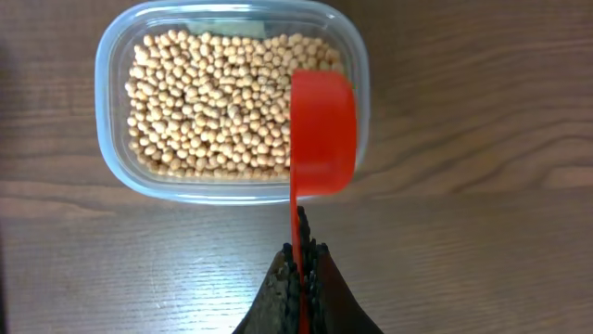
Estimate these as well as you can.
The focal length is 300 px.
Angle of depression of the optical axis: 86°
